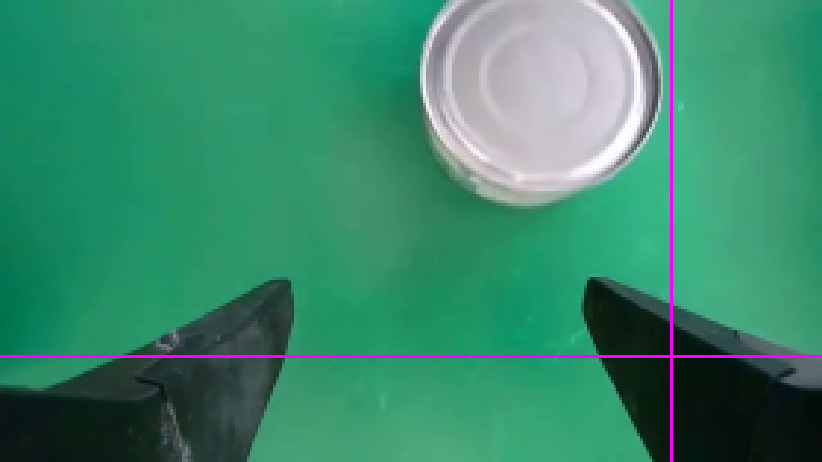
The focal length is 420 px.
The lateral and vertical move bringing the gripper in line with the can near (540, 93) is 1.4 inches to the right and 2.0 inches up.
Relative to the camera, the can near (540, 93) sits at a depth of 5.9 inches.
